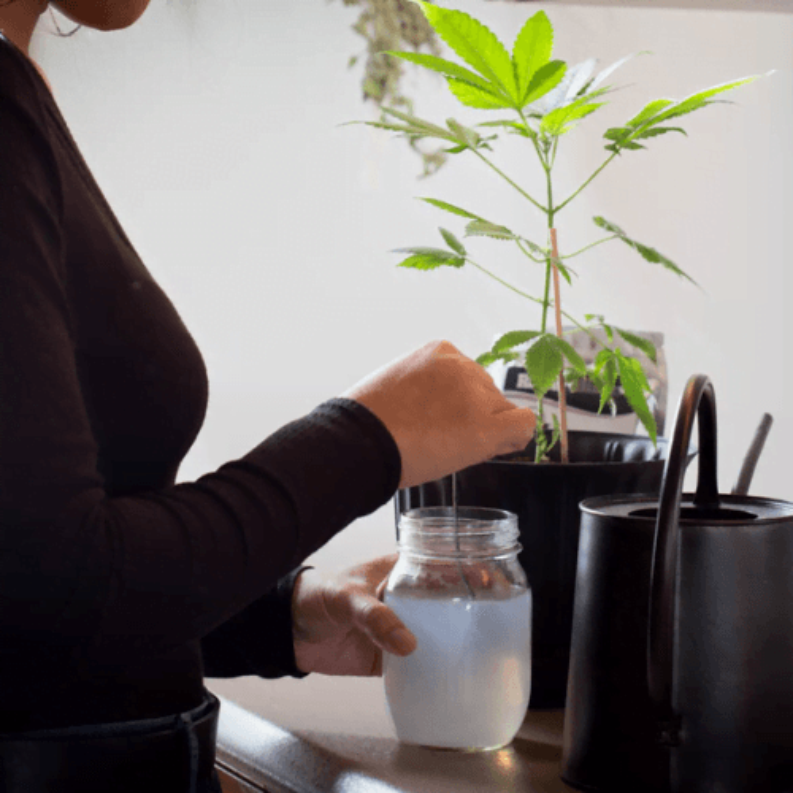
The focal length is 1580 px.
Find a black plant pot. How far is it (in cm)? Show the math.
Position in the image: (551, 527)
Edge pixels: (528, 704), (573, 432)
Span in the image = √((573 − 528)² + (704 − 432)²) = 276 px
Real span ≈ 16.1 cm
Distance = focal length × real span / span in the image = 1580 × 16.1 / 276 = 92.2 cm
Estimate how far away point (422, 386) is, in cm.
80.4
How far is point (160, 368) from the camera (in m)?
0.772
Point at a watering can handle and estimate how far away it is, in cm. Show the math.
Position in the image: (670, 533)
Edge pixels: (657, 717), (701, 375)
Span in the image = √((701 − 657)² + (717 − 375)²) = 345 px
Real span ≈ 16.5 cm
Distance = focal length × real span / span in the image = 1580 × 16.5 / 345 = 75.6 cm
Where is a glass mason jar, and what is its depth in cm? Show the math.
Position in the image: (460, 628)
Edge pixels: (460, 508), (460, 749)
Span in the image = 749 − 508 = 241 px
Real span ≈ 13.3 cm
Distance = focal length × real span / span in the image = 1580 × 13.3 / 241 = 87.2 cm
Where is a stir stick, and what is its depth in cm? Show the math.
Position in the image: (457, 540)
Edge pixels: (452, 475), (471, 598)
Span in the image = √((471 − 452)² + (598 − 475)²) = 124 px
Real span ≈ 6.9 cm
Distance = focal length × real span / span in the image = 1580 × 6.9 / 124 = 87.9 cm
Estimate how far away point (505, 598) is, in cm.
87.8
